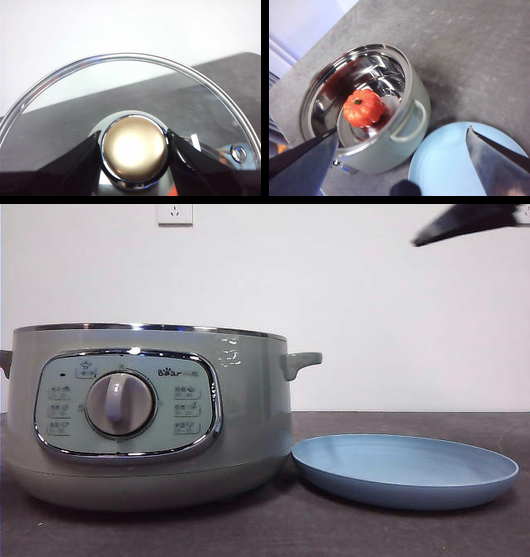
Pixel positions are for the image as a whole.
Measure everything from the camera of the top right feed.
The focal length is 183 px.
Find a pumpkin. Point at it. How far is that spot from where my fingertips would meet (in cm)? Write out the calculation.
Where the fingertips would meet: at (402, 132), depth ~ 13.4 cm
Pumpkin: at (363, 108), depth ~ 35.1 cm
Forward = object depth - fingertip depth = 35.1 - 13.4 = 21.7 cm
Right of the fingertips ~ -7.6 cm
Down from the fingertips ~ -0.5 cm
Total distance = sqrt(forward**2 + right**2 + down**2) = sqrt(21.7**2 + (-7.6)**2 + (-0.5)**2) = 23.0 cm
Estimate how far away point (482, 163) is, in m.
0.11
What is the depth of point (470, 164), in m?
0.33
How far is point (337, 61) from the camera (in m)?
0.39
